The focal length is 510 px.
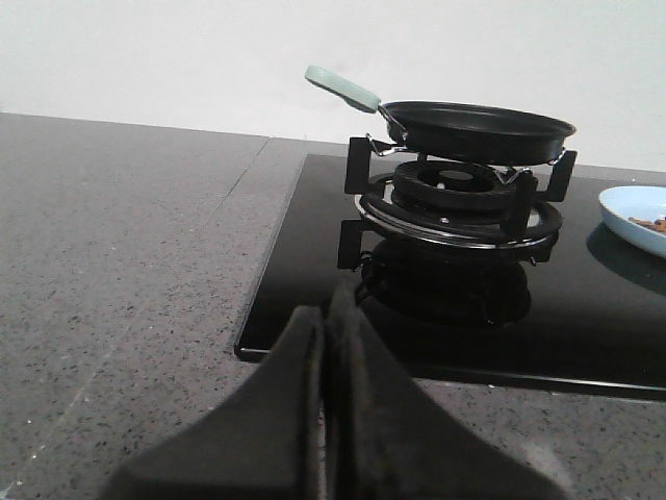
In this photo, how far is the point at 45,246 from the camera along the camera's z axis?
357 mm

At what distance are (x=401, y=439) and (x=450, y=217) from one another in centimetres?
36.4

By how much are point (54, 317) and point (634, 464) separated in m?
0.29

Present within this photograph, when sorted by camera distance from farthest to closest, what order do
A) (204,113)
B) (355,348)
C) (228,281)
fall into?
(204,113), (228,281), (355,348)

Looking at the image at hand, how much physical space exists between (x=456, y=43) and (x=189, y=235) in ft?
1.55

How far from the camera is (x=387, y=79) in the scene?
2.314 feet

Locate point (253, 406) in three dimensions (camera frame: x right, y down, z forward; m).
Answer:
(-0.012, 0.026, 0.075)

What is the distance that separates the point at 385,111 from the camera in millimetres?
410

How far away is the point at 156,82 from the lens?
718 millimetres

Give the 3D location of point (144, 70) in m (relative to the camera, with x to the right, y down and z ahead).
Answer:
(-0.263, -0.217, 0.712)

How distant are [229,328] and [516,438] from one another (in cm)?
15.2

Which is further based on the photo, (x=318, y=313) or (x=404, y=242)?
(x=404, y=242)

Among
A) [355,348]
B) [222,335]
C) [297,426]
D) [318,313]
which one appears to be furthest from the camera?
[222,335]

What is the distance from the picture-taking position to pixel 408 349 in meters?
0.27

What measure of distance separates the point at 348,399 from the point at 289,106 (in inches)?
26.42

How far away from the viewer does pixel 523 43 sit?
68.0 centimetres

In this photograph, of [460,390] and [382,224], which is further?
[382,224]

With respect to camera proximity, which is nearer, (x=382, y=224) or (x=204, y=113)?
(x=382, y=224)

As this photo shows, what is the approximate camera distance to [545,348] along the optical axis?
0.921ft

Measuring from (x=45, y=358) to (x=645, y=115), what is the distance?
0.77 metres

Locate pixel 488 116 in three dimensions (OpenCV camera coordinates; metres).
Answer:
(0.155, -0.111, 0.512)

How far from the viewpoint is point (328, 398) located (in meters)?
0.11

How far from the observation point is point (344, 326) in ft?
0.36
